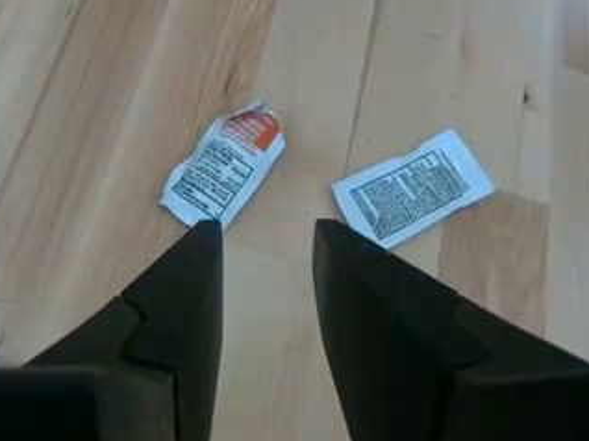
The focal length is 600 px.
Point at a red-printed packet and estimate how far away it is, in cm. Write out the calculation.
Position in the image: (215, 180)
Endpoints: (200, 143), (256, 189)
Apparent span = √((256 − 200)² + (189 − 143)²) = 72 px
Real span ≈ 2.7 cm
Distance from the camera = focal length × real span ÷ apparent span = 600 × 2.7 ÷ 72 = 22.5 cm
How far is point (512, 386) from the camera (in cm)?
4.8
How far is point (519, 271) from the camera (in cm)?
23.4
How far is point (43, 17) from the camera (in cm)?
23.9
